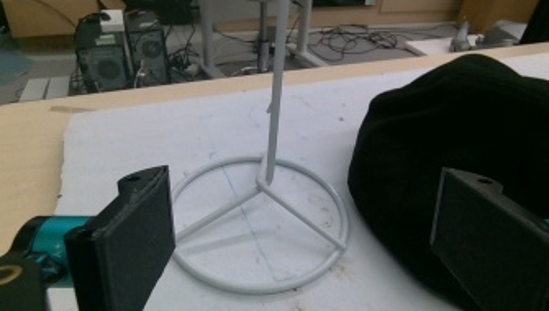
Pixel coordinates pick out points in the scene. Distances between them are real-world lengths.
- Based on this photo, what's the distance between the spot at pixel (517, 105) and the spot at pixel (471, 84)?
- 3.1 cm.
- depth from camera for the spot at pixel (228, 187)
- 29.3 cm.
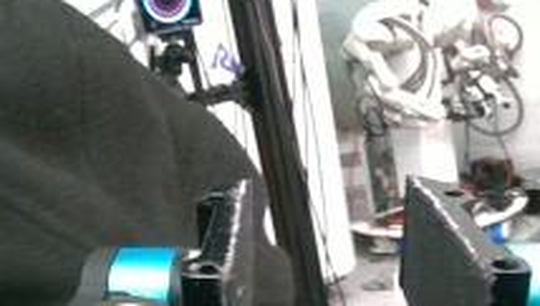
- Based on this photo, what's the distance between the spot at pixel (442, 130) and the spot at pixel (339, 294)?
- 108.8 cm.
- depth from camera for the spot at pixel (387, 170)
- 302.3 cm.
